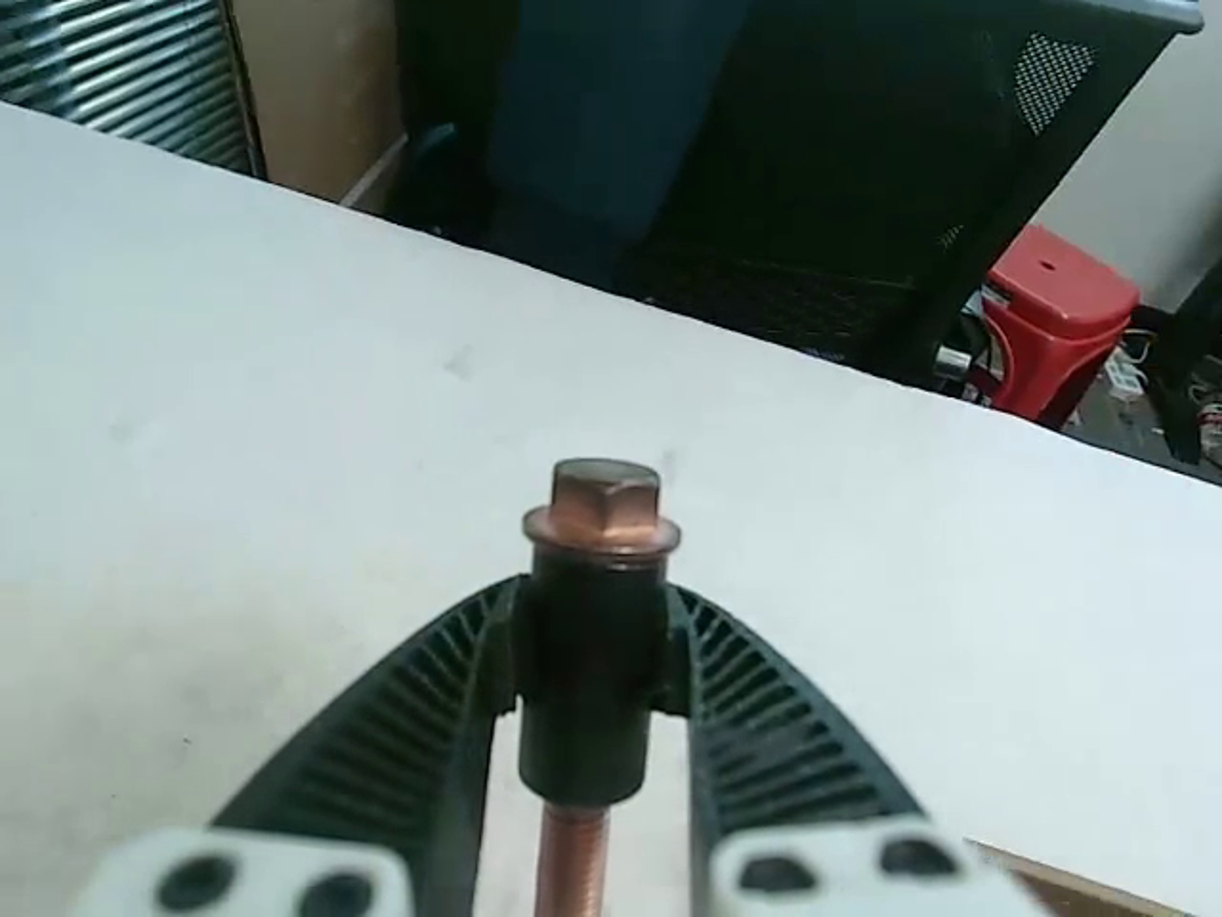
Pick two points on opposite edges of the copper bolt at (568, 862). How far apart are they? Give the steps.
True size ≈ 1.0 cm
Edges: (540, 860), (604, 865)
Apparent size = √((604 - 540)² + (865 - 860)²) = 64 px
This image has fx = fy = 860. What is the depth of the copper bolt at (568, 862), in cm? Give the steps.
Depth = focal length · true size / apparent size = 860 · 1.0 / 64 = 13.4 cm
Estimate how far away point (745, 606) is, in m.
0.34
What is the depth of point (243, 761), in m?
0.26
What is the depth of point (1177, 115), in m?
2.01
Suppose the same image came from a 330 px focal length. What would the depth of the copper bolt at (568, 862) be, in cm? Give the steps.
Depth = focal length · true size / apparent size = 330 · 1.0 / 64 = 5.2 cm
